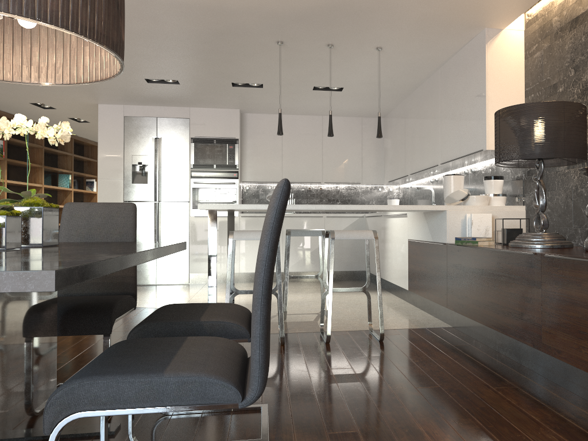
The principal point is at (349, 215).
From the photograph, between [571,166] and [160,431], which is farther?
[571,166]

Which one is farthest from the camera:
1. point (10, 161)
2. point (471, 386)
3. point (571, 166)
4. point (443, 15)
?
point (10, 161)

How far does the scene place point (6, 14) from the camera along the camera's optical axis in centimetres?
136

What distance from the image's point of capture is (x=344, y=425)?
2.12 m

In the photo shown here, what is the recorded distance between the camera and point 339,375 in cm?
282

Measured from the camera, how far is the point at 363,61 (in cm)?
515

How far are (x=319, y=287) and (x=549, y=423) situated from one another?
4.71 m

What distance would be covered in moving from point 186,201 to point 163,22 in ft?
11.5

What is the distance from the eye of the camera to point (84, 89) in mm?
6186

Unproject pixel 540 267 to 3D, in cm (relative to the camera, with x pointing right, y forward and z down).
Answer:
(104, 275, 29)

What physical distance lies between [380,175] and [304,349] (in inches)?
187

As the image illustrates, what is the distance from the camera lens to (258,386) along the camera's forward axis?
48.9 inches

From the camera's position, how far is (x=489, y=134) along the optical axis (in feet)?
13.9

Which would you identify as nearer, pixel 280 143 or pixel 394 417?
pixel 394 417

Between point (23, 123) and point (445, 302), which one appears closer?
point (23, 123)

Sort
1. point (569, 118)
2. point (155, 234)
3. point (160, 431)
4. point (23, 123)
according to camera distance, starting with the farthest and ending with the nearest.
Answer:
point (155, 234), point (569, 118), point (160, 431), point (23, 123)

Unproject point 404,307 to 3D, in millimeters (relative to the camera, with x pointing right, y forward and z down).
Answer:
(555, 5113, 931)

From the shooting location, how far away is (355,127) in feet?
25.6

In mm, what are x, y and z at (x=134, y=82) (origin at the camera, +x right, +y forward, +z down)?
(-2510, 5888, -1551)

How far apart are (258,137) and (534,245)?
516 cm

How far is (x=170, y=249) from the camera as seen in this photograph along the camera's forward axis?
81.9 inches

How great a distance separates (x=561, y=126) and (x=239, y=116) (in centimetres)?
510

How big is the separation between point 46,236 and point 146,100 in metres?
5.32
